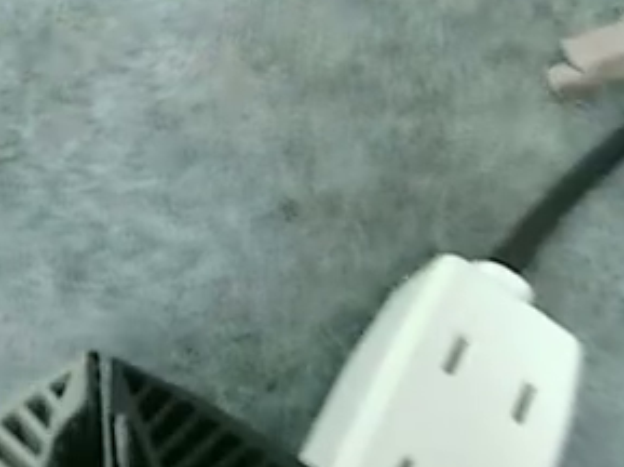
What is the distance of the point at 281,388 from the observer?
0.130m

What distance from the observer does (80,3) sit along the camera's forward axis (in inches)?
4.96

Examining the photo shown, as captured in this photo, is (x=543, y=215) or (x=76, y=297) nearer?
(x=76, y=297)

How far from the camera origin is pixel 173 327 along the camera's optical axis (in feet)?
0.413

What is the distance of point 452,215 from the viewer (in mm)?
141

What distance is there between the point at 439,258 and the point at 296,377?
26 mm

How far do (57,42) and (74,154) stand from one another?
0.015 meters

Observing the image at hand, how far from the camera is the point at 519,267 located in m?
0.139

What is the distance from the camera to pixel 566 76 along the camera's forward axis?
0.148 m

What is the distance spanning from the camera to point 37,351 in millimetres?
119

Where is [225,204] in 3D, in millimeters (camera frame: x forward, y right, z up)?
(130, -11, 4)

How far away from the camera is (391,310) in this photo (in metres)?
0.131

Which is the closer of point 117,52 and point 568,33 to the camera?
point 117,52

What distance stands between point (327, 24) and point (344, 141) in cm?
1.7

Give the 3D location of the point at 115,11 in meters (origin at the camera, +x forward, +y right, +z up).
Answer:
(0.128, -0.026, 0.029)

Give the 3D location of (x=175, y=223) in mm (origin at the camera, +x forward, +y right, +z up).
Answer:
(127, -18, 1)

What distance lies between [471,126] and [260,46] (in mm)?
33

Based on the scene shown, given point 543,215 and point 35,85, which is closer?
point 35,85

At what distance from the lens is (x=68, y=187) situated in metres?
0.122
